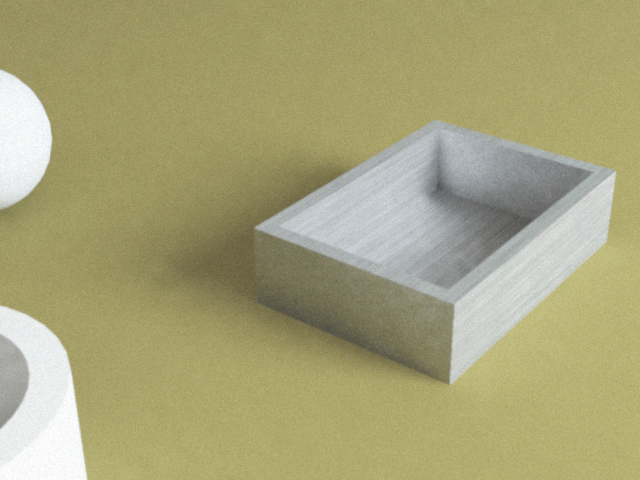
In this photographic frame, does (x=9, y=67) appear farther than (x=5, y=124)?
Yes

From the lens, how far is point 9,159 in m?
0.47

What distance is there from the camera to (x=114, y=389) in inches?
15.42

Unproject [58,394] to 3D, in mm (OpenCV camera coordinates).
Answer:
(-73, 43, 311)

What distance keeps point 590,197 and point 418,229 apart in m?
0.08

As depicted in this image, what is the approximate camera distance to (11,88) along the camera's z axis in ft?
1.58

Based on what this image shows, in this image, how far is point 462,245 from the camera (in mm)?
472

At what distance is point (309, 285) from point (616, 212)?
16.6 cm

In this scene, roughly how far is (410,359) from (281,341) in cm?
5.0

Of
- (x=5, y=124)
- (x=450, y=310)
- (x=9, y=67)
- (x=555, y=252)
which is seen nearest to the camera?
(x=450, y=310)

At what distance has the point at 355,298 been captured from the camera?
1.326ft

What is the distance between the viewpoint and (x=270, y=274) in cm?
42.8

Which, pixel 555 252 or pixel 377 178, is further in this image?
pixel 377 178

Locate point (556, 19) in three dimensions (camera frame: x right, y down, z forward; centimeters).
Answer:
(15.8, -14.7, 74.0)

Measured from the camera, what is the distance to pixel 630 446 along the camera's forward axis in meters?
0.36

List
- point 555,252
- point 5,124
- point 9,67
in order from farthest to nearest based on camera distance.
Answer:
point 9,67, point 5,124, point 555,252

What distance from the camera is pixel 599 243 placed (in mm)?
474

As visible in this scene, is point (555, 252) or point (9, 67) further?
point (9, 67)

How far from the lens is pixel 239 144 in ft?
1.87

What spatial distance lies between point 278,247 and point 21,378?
0.12m

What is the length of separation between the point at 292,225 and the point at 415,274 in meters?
0.06

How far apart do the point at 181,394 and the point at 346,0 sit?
455 mm

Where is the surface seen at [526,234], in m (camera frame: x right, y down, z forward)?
(0.078, -0.002, 0.417)
